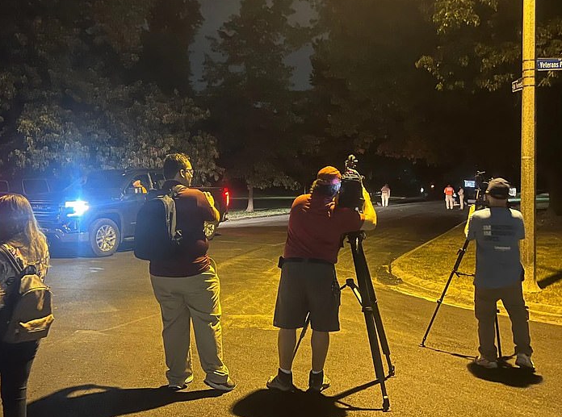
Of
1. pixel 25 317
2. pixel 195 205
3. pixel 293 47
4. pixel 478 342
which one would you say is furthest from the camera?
pixel 293 47

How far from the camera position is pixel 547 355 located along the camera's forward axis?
21.9 ft

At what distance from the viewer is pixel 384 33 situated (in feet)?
64.9

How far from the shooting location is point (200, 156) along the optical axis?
26941 millimetres

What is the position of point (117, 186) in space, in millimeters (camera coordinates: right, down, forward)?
(-3635, -484, 14321)

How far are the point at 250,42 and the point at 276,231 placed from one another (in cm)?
1843

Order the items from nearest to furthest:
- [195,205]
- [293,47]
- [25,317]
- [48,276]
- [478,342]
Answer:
1. [25,317]
2. [195,205]
3. [478,342]
4. [48,276]
5. [293,47]

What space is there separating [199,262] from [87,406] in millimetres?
1381

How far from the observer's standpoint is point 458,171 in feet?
205

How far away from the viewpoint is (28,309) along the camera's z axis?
3270 millimetres

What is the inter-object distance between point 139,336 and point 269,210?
29858 millimetres

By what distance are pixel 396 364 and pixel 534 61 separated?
580 centimetres

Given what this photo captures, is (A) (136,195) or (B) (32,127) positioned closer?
(A) (136,195)

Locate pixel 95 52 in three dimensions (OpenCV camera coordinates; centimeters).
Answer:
(-653, -549, 2256)

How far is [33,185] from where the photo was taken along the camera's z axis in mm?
14031

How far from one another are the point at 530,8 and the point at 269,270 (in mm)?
6080

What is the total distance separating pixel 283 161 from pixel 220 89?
5605mm

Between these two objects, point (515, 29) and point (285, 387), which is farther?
point (515, 29)

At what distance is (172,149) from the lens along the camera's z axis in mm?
24558

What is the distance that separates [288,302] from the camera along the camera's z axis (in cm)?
517

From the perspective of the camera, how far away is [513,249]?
5.99 m

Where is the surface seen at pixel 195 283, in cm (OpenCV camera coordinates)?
(-68, 59, 514)
